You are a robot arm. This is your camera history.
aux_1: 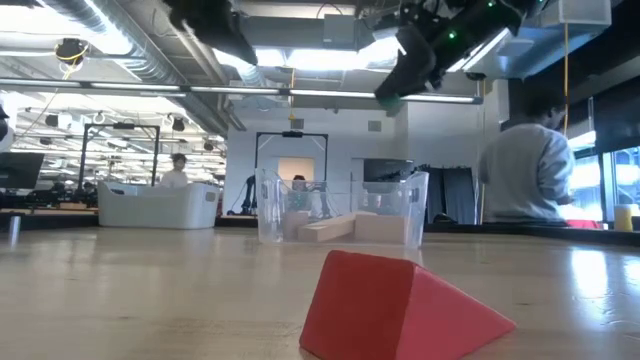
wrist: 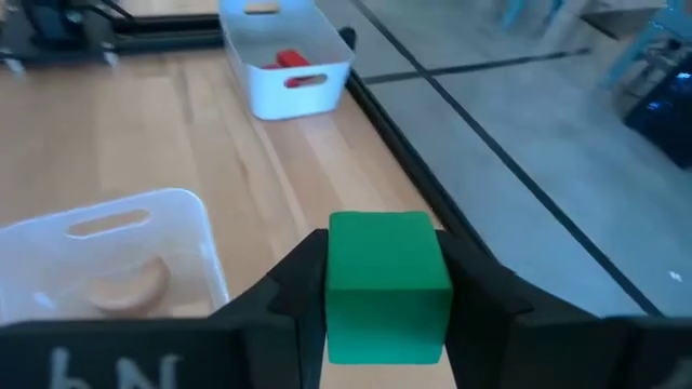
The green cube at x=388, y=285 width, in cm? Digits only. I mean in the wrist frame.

2.9

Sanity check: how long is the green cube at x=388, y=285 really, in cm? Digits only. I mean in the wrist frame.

4.1

